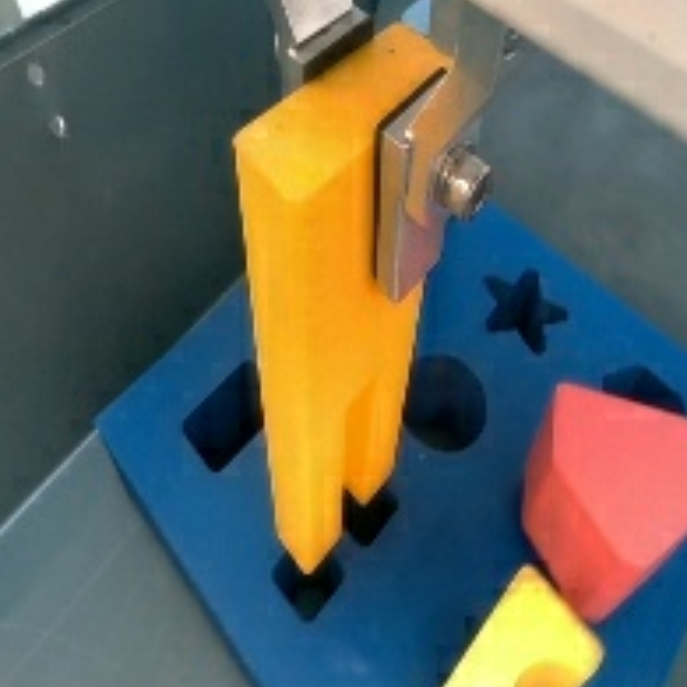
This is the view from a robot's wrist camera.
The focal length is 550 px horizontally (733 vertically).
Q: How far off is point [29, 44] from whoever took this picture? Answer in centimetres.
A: Roughly 23.8 cm from the viewpoint.
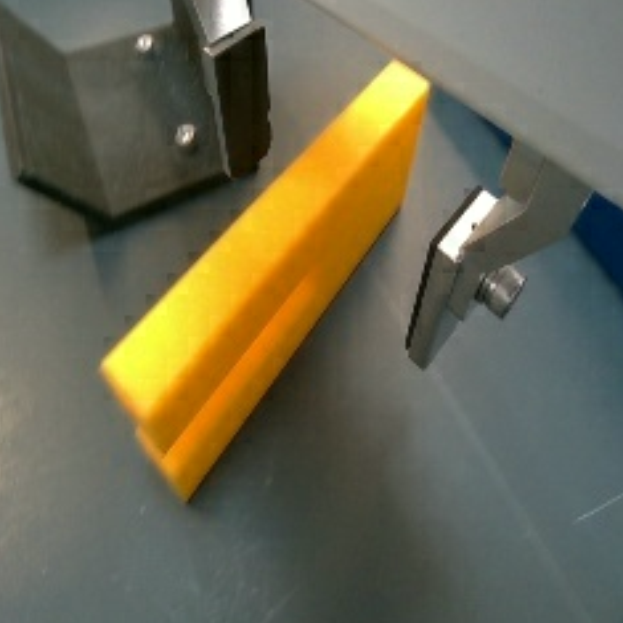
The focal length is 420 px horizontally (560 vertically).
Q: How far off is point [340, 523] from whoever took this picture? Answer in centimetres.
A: Roughly 14.3 cm from the viewpoint.
